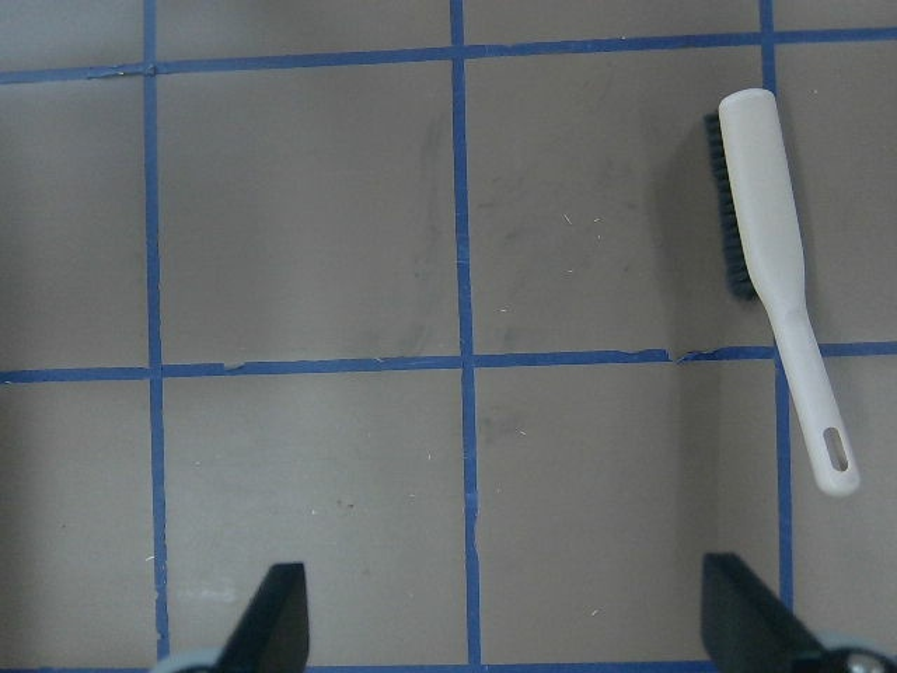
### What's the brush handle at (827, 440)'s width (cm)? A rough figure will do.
2 cm

